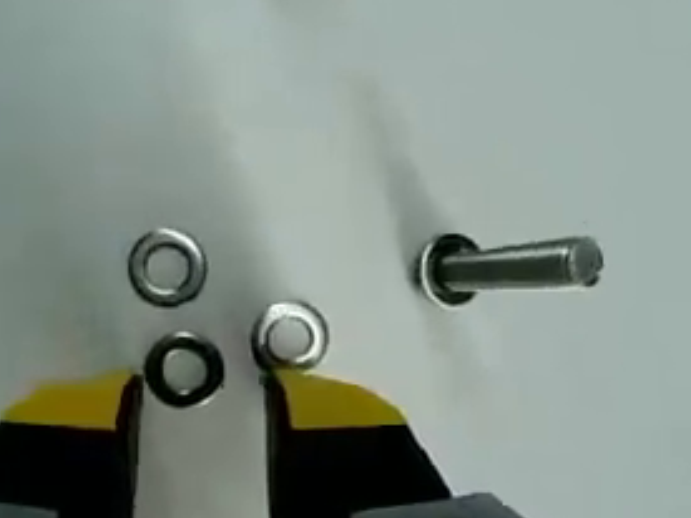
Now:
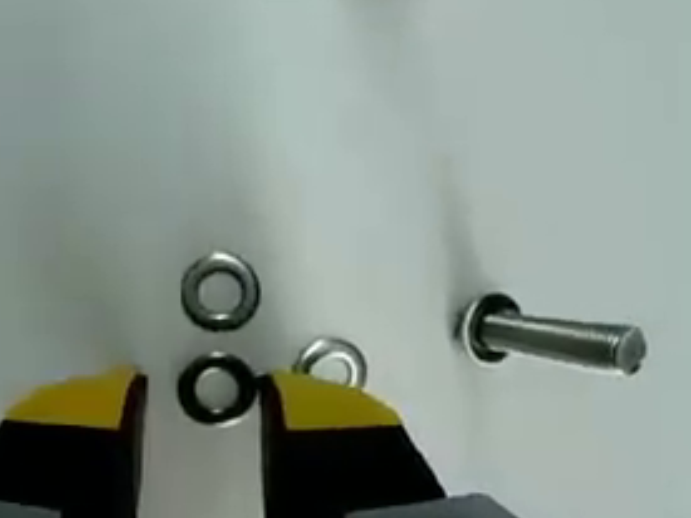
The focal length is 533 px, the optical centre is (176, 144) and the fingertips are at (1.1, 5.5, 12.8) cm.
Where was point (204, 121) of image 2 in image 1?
[134, 106]
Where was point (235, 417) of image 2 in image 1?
[205, 397]
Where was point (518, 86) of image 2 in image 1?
[444, 26]
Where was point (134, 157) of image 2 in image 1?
[72, 149]
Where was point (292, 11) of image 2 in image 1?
out of view
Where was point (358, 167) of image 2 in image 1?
[289, 128]
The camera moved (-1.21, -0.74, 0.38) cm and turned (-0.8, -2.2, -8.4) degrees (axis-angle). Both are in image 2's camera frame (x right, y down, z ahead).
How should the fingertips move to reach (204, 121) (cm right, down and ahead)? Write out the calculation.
Match in image 1: (134, 106)
Lens distortion: small
With the camera's turn undone = (134, 106) rotated by (0.8, 2.2, 8.4) degrees = (161, 94)
Disparity in x = 161 - 204 = -43 px
Pixels from centre = 161 - 176 = -15 px
Depth = (focal length * move right - pixels from centre * move ahead) / disparity = (533 * (-1.21) - (-15) * 0.38) / (-43) = (-644.93 - (-5.7)) / (-43) = -639.23 / (-43) = 14.9 cm
Right of the camera = (x - centre x) * depth / focal length = (204 - 176) * 14.9 / 533 = 0.8 cm
Down from the camera = (y - centre y) * depth / focal length = (121 - 144) * 14.9 / 533 = -0.6 cm
Offset = (right, down, depth) - fingertips = (0.8, -0.6, 14.9) - (1.1, 5.5, 12.8) = (-0.3, -6.1, 2.1) cm
Between the fingers? no
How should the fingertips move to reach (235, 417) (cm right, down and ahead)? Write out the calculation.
Match in image 1: (205, 397)
Lens distortion: too large to triangulate
Depth ≈ 12.2 cm
Right of the camera ≈ 1.5 cm
Down from the camera ≈ 6.9 cm
Offset = (right, down, depth) - fingertips = (1.5, 6.9, 12.2) - (1.1, 5.5, 12.8) = (0.4, 1.4, -0.6) cm
Between the fingers? maybe
